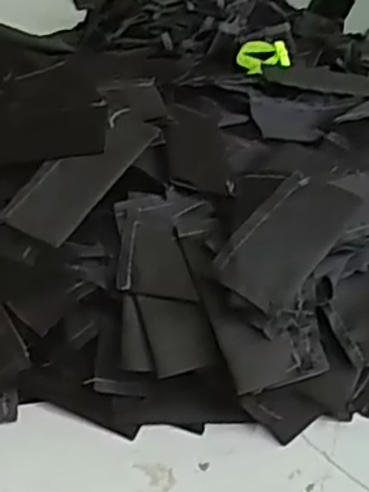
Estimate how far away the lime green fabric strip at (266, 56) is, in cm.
73.1
